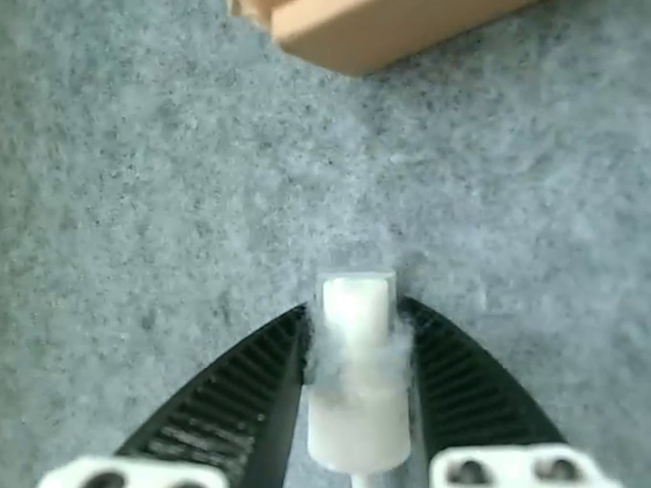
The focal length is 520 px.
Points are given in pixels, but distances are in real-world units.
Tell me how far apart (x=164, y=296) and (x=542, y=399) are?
0.096m

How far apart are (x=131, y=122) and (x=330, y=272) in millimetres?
67

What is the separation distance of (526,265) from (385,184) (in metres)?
0.034

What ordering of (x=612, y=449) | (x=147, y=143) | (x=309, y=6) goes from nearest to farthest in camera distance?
(x=309, y=6) < (x=612, y=449) < (x=147, y=143)

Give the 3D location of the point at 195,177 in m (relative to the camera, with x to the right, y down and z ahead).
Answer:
(-0.033, -0.017, 0.133)

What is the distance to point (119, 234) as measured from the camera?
0.144 meters

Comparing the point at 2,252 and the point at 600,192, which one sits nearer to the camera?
the point at 600,192

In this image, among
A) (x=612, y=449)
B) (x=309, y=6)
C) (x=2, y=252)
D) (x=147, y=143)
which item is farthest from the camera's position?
(x=2, y=252)

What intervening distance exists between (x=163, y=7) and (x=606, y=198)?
0.364ft

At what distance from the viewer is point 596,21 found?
0.096 meters

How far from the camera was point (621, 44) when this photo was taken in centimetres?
9.5

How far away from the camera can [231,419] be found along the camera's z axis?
0.295ft

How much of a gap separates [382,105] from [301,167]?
23 mm

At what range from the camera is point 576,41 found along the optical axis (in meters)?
0.098

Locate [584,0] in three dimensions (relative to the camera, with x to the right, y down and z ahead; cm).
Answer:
(4.8, -4.6, 9.7)

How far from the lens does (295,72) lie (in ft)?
0.392

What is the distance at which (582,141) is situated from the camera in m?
0.099

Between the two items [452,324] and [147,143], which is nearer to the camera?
[452,324]

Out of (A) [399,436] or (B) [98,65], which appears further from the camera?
(B) [98,65]

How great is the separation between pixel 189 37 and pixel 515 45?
3.02 inches

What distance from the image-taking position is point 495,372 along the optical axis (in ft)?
0.317

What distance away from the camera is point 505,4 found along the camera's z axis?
0.096 m

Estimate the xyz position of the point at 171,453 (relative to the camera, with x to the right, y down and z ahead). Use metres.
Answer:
(-0.023, 0.032, 0.081)
